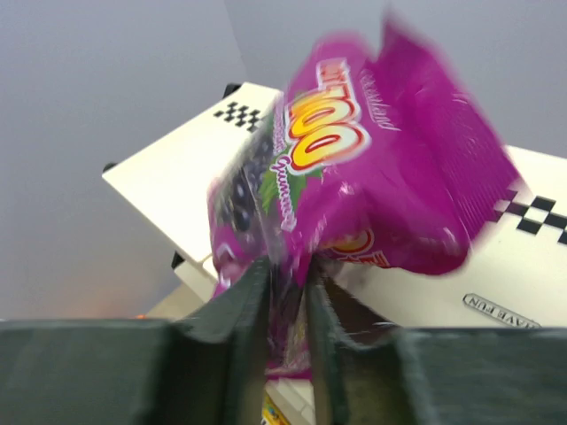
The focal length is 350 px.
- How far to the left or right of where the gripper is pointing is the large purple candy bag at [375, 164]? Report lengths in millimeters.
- My estimate is 28 millimeters to the right.
